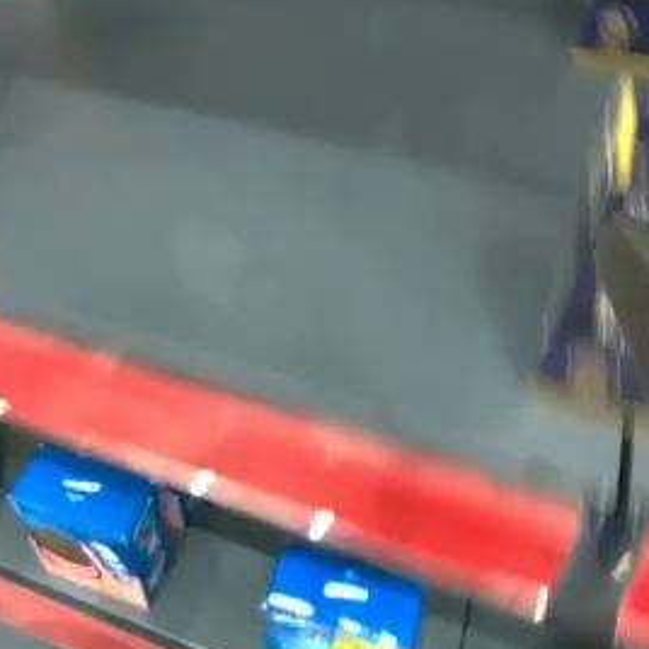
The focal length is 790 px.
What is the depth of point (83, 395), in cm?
31.9
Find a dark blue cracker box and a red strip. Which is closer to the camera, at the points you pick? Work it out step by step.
Dark blue cracker box: pixel (340, 609), depth: about 52.5 cm
Red strip: pixel (18, 606), depth: about 69.6 cm
Compare the depths: 52.5 < 69.6
Closer to the camera: dark blue cracker box
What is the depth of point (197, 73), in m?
0.438
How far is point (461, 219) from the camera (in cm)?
35.3
